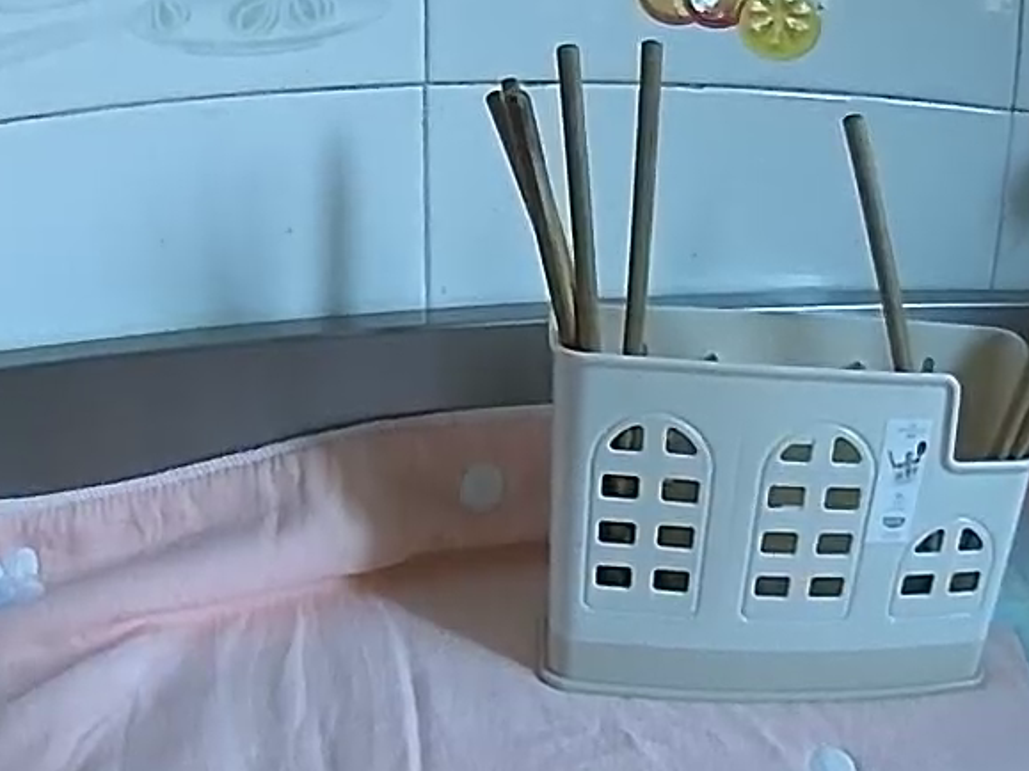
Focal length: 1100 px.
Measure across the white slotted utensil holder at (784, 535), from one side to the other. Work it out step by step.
Physical span: about 15.5 cm
Edge pixels: (786, 697), (796, 315)
Span in the image = sqrt((796 - 786)^2 + (697 - 315)^2) = 382 px
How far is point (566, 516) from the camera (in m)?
0.409
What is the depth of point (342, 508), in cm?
48.5
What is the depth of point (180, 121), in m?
0.443
